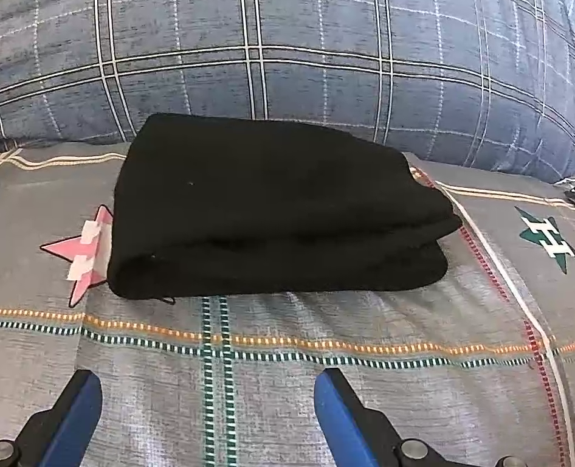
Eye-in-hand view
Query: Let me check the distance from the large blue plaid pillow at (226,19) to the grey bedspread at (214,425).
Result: 0.382m
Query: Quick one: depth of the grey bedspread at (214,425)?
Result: 0.159m
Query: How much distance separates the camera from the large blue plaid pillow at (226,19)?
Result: 0.357m
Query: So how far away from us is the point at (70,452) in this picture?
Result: 0.066m
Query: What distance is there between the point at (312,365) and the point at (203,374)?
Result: 0.058m
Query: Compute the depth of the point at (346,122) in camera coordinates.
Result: 0.443m
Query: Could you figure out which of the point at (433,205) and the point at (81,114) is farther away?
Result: The point at (81,114)
